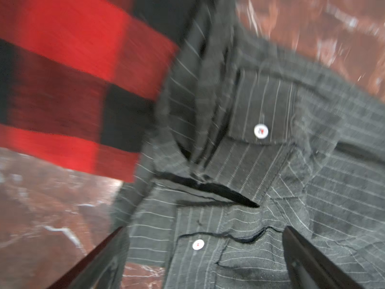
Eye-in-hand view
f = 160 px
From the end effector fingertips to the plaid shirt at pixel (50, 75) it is 12 cm.
